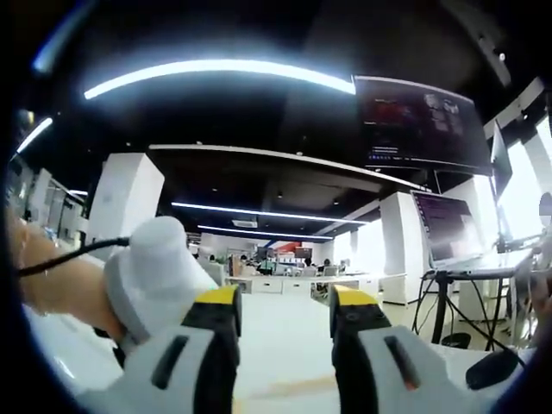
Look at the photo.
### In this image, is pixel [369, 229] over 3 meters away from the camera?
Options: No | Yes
Yes

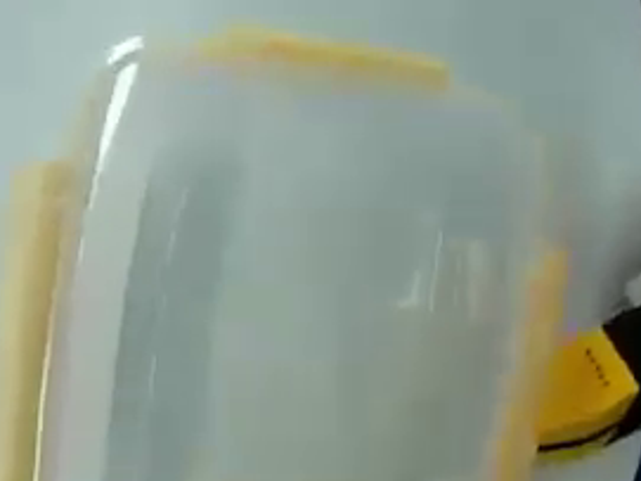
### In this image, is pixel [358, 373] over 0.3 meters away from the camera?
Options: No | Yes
No

